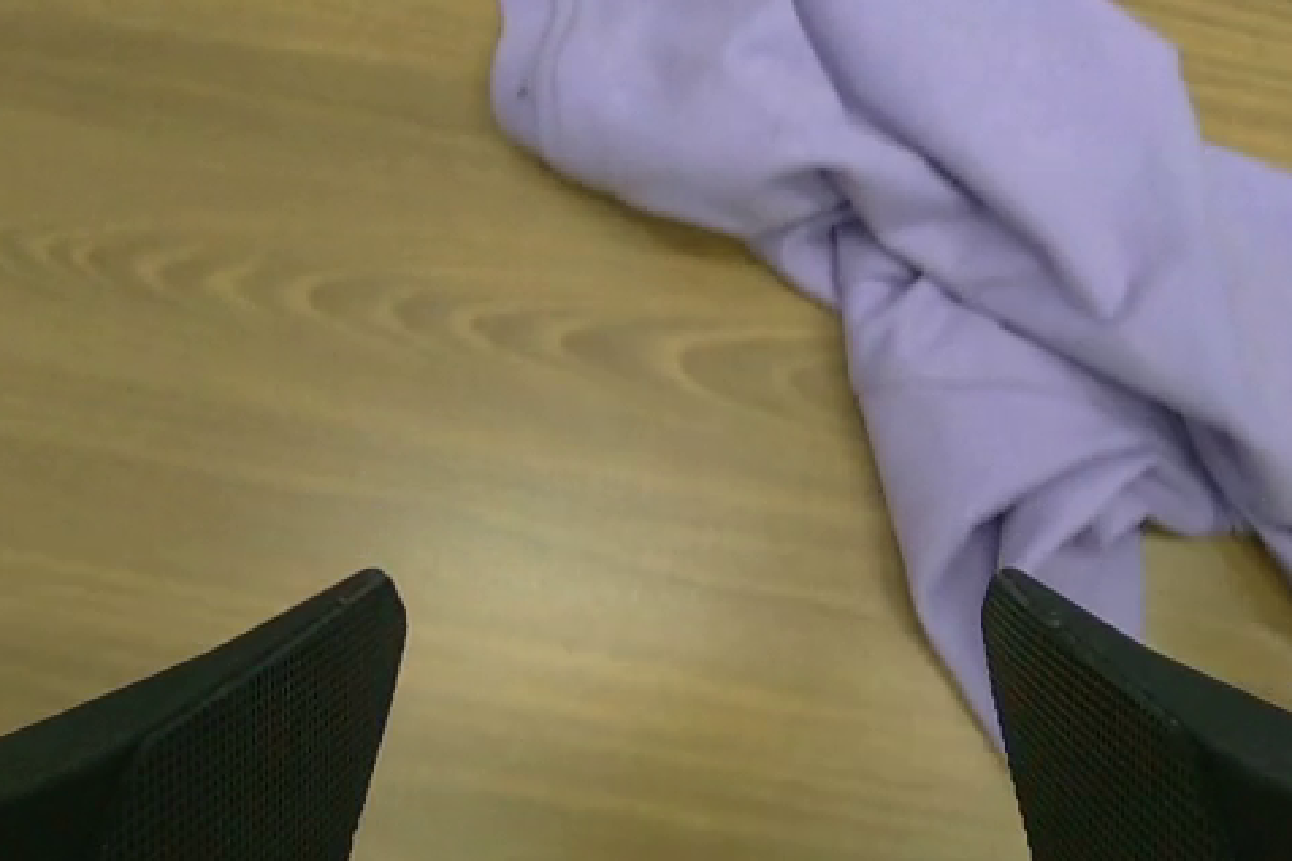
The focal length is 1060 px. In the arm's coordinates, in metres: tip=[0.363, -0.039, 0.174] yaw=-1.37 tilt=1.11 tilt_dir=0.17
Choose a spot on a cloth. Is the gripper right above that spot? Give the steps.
Cloth: at (786, 31)
Where the gripper would land: (666, 655)
Gap right in the picture ≈ 0.031 m
Gap up in the picture ≈ 0.173 m
Picture right, in the arm's axes = (cos(yaw), sin(yaw)) = (cos(-1.37), sin(-1.37)) = (0.199, -0.980)
Picture up, in the arm's axes = (-sin(yaw), cos(yaw)) = (0.980, 0.199)
Move = gap right × picture right + gap up × picture up = 0.031 × (0.199, -0.980) + 0.173 × (0.980, 0.199) = (0.176, 0.004) m
New position = tip + move = (0.363, -0.039) + (0.176, 0.004) = (0.539, -0.035) m
Length of the move = √(0.176² + 0.004²) = 0.176 m
Lined up (within 0.02 m)? 0.176 ≥ 0.02, so no
